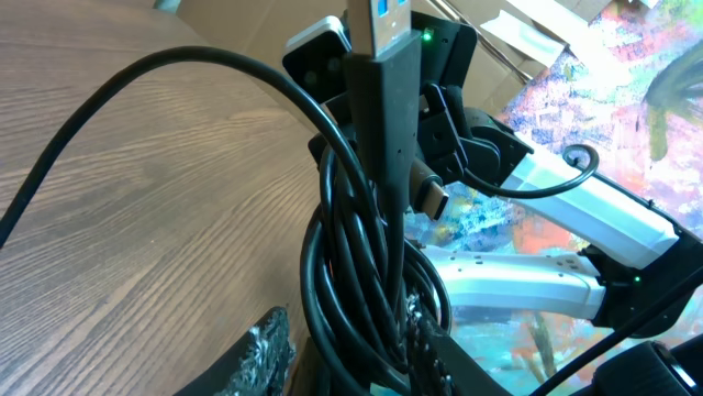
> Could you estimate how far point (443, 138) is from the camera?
9.7 inches.
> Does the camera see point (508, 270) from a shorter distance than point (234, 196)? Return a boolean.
True
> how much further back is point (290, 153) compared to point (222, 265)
13.6 inches.
